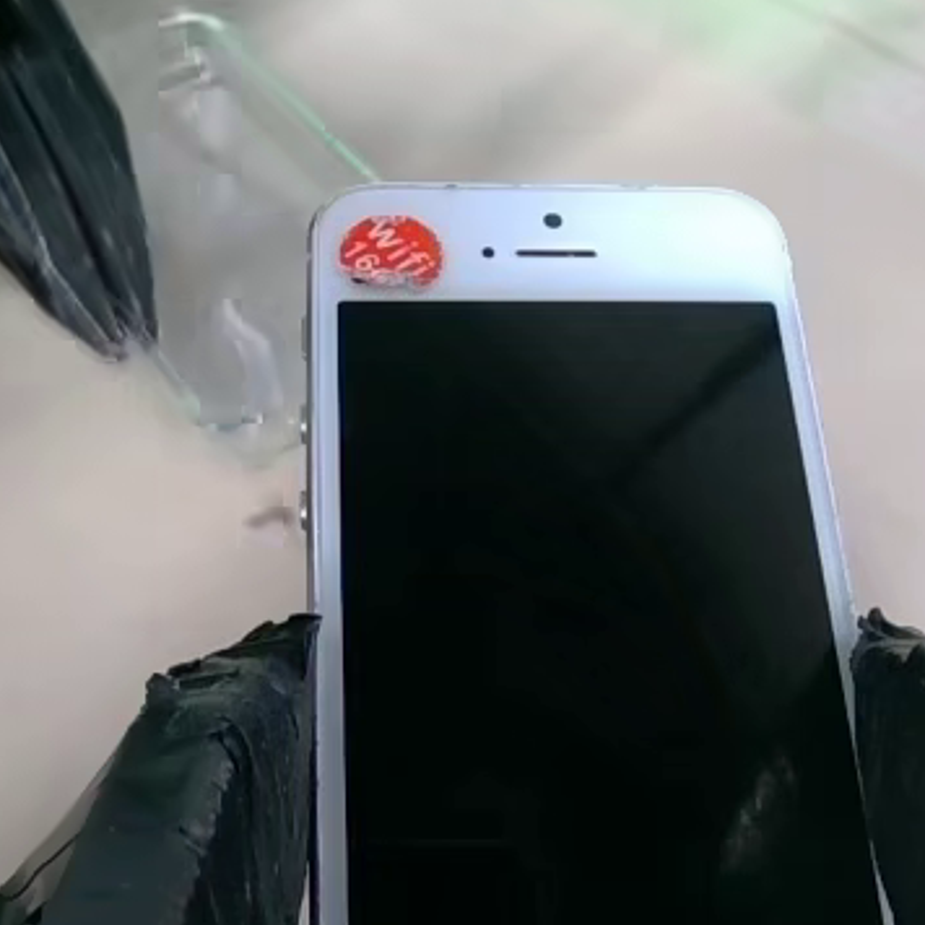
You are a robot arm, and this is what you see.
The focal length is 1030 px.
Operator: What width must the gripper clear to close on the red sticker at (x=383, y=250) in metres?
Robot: around 0.011 m
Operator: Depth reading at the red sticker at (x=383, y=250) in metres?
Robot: around 0.119 m
